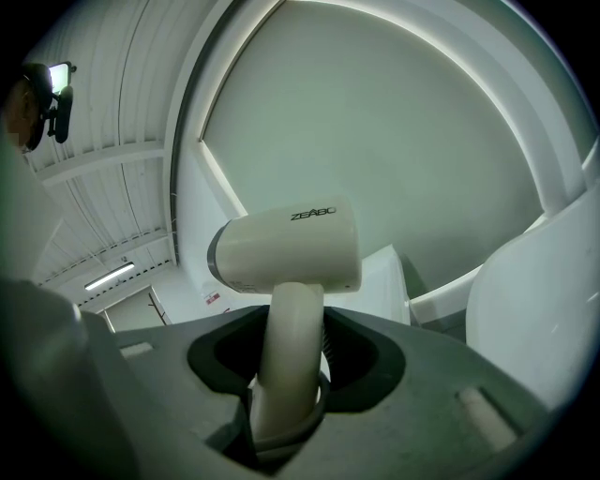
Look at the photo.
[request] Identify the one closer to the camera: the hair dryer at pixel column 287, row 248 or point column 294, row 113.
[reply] hair dryer at pixel column 287, row 248
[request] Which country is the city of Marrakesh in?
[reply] Marrakesh is in Morocco.
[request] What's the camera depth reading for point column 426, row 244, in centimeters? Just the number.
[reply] 50.4
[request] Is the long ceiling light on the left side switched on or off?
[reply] Switched on
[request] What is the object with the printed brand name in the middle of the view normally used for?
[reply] It is normally used for blowing warm air to dry wet hair.
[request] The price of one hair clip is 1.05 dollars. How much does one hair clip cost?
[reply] One hair clip costs 1.05 dollars.
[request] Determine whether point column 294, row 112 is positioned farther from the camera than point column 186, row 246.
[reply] no
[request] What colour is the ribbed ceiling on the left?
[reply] White or pale grey
